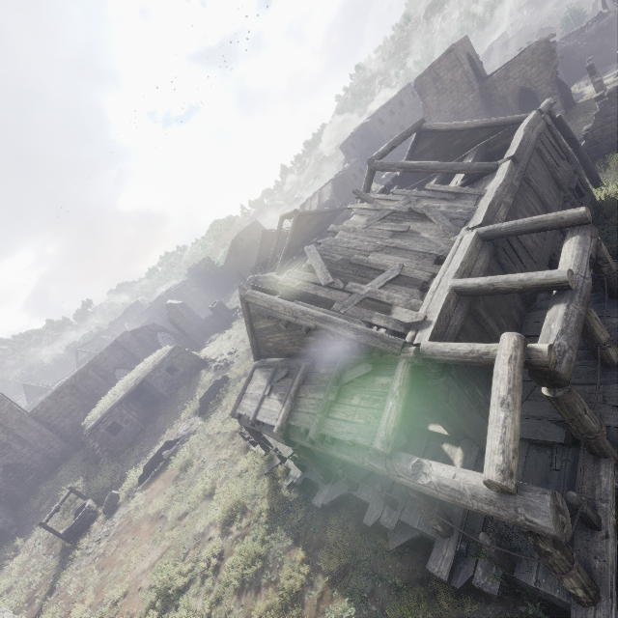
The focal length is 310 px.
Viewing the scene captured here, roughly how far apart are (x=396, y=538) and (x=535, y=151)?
14929mm

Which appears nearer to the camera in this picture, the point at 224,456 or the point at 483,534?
the point at 483,534

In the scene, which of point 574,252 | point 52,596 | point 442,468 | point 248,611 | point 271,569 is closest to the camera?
point 442,468

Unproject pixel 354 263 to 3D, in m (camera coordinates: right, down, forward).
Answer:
(1.48, -1.48, 9.94)

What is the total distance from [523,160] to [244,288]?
1153 centimetres

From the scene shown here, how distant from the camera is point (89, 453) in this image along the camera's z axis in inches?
922

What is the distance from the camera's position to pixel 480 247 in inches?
352

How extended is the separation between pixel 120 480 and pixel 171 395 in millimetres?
6625

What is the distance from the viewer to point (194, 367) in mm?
26250

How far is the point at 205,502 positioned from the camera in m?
13.9

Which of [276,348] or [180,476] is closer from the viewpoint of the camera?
[276,348]

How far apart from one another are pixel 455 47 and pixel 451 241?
30.3 meters

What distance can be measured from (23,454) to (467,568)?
3226 cm

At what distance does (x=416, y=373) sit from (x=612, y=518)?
3.87 metres

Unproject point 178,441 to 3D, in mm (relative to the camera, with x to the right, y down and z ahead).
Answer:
(-8105, 8224, 19141)

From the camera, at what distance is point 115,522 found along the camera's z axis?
53.4 feet

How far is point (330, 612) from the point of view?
291 inches

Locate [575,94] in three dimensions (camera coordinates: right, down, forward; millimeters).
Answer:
(30188, -24292, 34938)

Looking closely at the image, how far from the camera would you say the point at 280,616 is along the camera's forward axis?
8039 mm

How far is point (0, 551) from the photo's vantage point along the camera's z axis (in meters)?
19.1

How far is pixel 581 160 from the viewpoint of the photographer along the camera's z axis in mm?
15734

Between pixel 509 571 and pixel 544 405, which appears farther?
pixel 544 405

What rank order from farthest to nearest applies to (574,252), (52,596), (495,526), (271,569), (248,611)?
(52,596), (271,569), (248,611), (574,252), (495,526)
